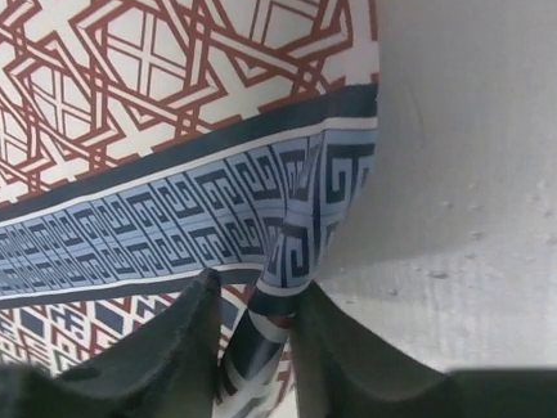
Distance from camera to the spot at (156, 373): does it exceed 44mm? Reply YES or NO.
YES
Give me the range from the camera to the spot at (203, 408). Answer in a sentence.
The distance between the lens and the spot at (203, 408) is 101mm.
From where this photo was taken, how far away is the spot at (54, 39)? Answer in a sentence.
The camera depth at the spot at (54, 39) is 128mm.
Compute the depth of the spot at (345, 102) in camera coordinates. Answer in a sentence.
Relative to the camera, the spot at (345, 102) sits at a depth of 105mm.
